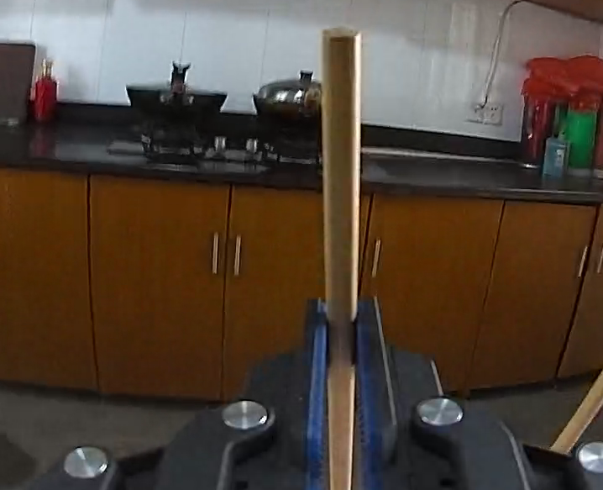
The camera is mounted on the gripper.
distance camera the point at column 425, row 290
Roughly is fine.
5 feet
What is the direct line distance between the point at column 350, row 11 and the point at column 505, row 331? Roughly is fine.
4 feet
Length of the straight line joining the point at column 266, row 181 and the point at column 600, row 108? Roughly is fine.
4 feet
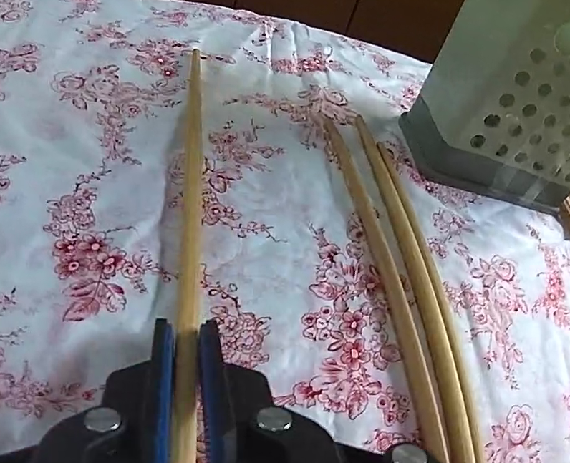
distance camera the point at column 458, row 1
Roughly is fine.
4 feet
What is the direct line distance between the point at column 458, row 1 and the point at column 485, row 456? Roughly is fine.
5 feet
